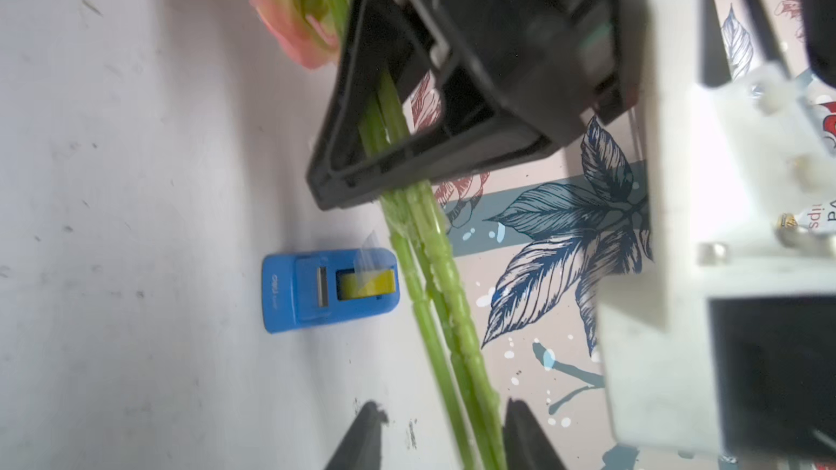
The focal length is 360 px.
Does the left side of the frame lie nearer to the pink rose near (289, 21) than the right side does?
yes
If the image were rotated 180 degrees, which side of the pink rose near (289, 21) would the stems near (435, 286) be on, right or left?
left
